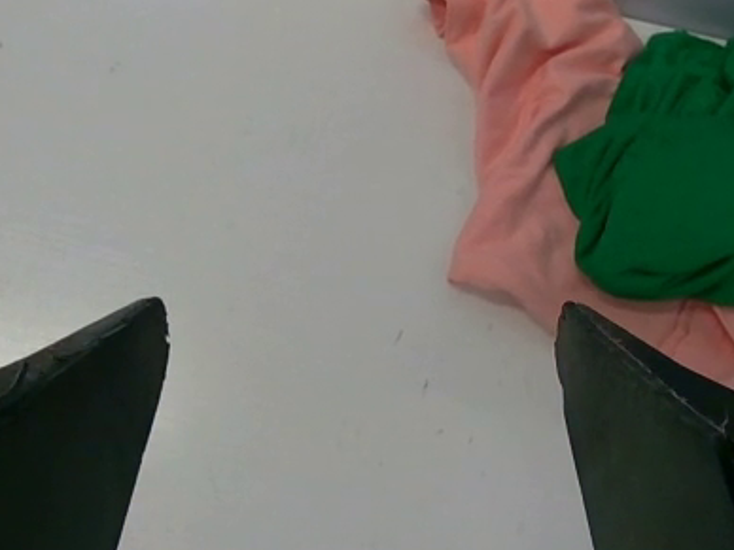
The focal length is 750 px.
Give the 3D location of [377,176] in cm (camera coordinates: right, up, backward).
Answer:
(0.7, 7.0, -52.3)

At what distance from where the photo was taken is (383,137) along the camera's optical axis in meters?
0.532

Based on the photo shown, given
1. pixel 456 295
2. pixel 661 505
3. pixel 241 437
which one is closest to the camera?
pixel 661 505

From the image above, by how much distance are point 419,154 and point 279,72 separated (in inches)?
4.68

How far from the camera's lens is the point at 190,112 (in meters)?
0.522

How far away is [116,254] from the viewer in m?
0.488

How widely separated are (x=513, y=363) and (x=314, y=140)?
0.206 metres

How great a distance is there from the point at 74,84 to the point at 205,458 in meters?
0.275

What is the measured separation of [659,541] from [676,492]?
10 millimetres

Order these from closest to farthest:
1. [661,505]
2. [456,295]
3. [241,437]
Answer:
[661,505]
[241,437]
[456,295]

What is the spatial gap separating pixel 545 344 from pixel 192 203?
255mm

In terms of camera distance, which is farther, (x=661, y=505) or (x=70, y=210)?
(x=70, y=210)

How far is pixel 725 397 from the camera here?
96 millimetres

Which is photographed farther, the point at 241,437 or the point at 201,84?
the point at 201,84

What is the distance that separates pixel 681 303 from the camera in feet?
1.656

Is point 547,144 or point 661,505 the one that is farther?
point 547,144

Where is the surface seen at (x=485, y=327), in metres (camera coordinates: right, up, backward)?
(0.079, -0.035, -0.497)

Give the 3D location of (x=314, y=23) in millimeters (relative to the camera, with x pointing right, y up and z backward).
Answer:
(-39, 191, -554)

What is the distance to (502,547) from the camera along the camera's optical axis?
45.8 centimetres

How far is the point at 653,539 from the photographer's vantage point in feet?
0.315

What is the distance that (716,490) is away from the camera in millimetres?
77

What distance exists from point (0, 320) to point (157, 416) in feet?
0.380

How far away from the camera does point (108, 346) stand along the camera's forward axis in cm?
12.1
